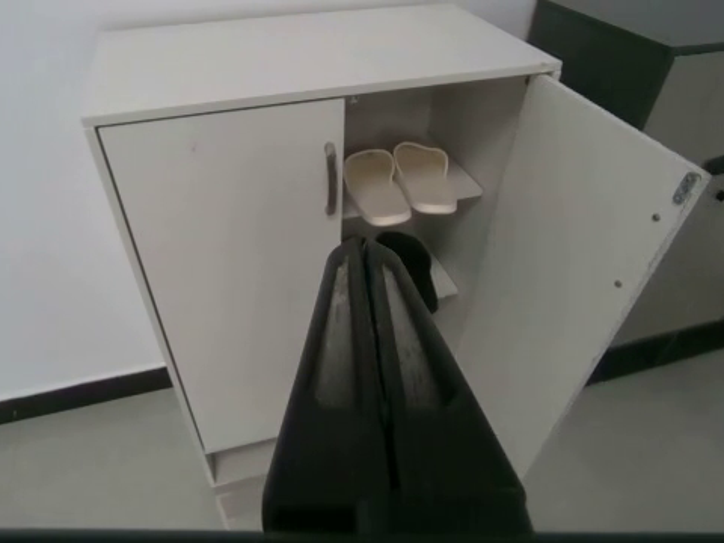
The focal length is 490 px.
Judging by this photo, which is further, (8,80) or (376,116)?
(376,116)

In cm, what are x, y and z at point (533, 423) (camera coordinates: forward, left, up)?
(72.0, -23.9, -21.3)

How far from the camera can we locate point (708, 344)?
1.330m

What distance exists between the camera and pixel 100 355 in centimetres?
91.2

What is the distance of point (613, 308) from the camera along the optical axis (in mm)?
533

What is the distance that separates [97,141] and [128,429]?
28.81 inches

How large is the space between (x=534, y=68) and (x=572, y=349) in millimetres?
317

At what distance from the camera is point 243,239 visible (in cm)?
53.1

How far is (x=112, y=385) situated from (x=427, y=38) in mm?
853

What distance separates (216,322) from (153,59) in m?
0.298

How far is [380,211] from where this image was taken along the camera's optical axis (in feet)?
2.067

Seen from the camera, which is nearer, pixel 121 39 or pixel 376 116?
pixel 121 39

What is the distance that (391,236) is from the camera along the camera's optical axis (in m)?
0.864

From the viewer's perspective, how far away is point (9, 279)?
2.461 ft

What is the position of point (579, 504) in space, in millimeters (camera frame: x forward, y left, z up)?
(1073, -453, -487)

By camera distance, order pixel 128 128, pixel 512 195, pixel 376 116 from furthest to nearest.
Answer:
pixel 376 116
pixel 512 195
pixel 128 128

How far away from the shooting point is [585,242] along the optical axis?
55.2cm

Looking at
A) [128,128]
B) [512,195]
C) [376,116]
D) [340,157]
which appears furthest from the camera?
[376,116]

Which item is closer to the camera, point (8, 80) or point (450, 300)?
point (8, 80)

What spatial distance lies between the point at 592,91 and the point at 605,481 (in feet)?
2.741

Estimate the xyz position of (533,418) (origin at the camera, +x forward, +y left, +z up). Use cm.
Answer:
(71.8, -23.9, -20.6)

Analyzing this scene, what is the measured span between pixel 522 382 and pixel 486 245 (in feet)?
0.658

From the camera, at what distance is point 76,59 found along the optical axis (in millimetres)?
595
